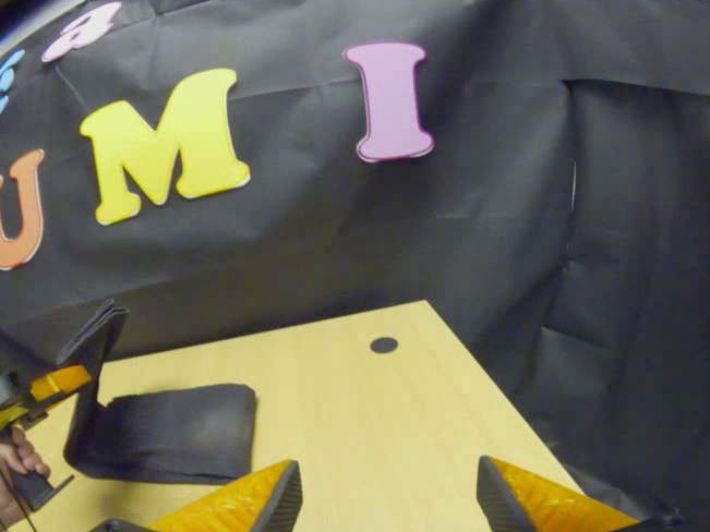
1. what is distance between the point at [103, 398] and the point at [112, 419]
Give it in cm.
I'd say 14.3 centimetres.
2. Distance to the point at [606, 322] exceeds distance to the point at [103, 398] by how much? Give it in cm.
14.0 centimetres more distance.
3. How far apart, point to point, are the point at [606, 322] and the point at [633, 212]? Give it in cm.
My estimate is 32.6 centimetres.
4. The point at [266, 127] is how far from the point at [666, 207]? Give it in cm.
Estimated: 82.2 centimetres.
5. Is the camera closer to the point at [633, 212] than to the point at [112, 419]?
No
